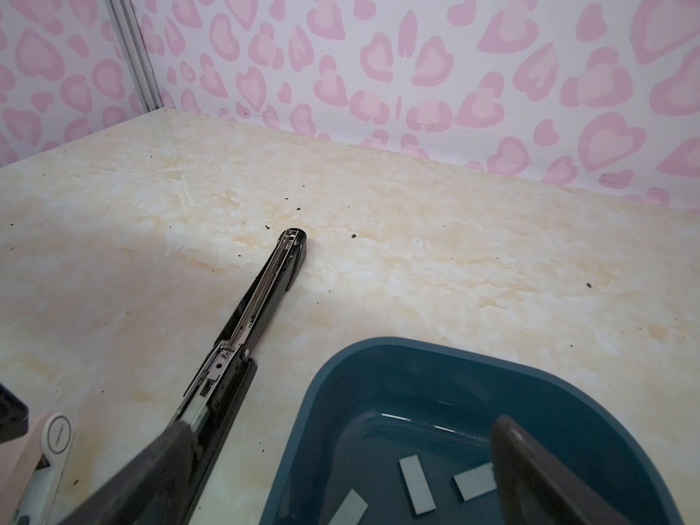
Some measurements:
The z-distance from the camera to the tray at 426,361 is 18.7 cm.
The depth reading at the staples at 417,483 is 18.6 cm.
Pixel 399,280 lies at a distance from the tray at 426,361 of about 13.7 cm.
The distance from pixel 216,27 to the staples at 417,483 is 72.9 cm.
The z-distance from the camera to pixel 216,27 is 57.6 cm.
